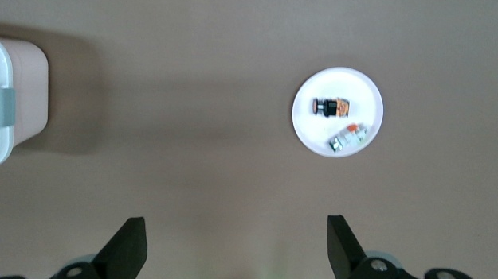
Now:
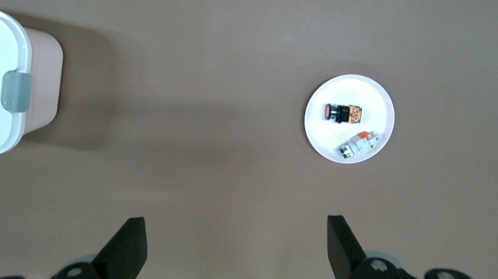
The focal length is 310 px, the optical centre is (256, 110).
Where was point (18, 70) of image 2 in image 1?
[1, 85]
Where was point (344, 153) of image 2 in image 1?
[333, 146]
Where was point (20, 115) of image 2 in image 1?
[7, 129]
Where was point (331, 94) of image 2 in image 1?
[318, 88]
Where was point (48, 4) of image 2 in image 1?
[28, 12]
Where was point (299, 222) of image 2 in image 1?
[293, 215]
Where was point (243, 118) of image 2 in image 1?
[231, 117]
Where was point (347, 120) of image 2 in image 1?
[334, 114]
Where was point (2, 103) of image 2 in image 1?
out of view
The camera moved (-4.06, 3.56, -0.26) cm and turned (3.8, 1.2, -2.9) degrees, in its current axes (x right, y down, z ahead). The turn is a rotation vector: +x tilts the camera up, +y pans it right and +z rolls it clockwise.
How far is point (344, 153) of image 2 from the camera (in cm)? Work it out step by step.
In image 1: (333, 146)
Lens distortion: small
Without the rotation = (333, 146) rotated by (-3.8, -1.2, 2.9) degrees = (324, 171)
Parallax in x = 324 - 344 = -20 px
Pixels from centre = 324 - 256 = 68 px
Depth = (focal length * move right - pixels from centre * move ahead) / parallax = (310 * (-4.06) - 68 * (-0.26)) / (-20) = (-1258.6 - (-17.68)) / (-20) = -1240.92 / (-20) = 62.0 cm
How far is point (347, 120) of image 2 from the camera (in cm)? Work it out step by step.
In image 1: (334, 114)
Lens distortion: small
Without the rotation = (334, 114) rotated by (-3.8, -1.2, 2.9) degrees = (327, 138)
Parallax in x = 327 - 347 = -20 px
Pixels from centre = 327 - 256 = 71 px
Depth = (focal length * move right - pixels from centre * move ahead) / parallax = (310 * (-4.06) - 71 * (-0.26)) / (-20) = (-1258.6 - (-18.46)) / (-20) = -1240.14 / (-20) = 62.0 cm
